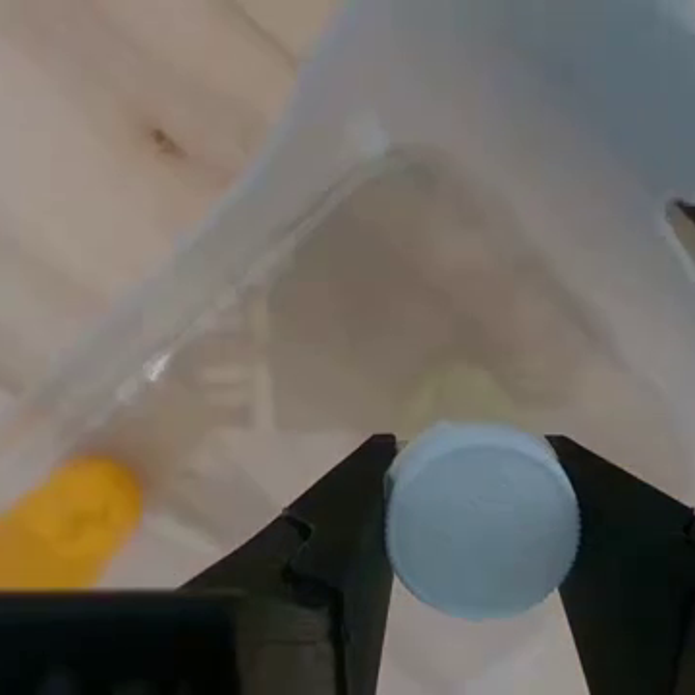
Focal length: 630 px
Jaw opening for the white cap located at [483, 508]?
about 2.5 cm

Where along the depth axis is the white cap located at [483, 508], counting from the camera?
about 8.1 cm

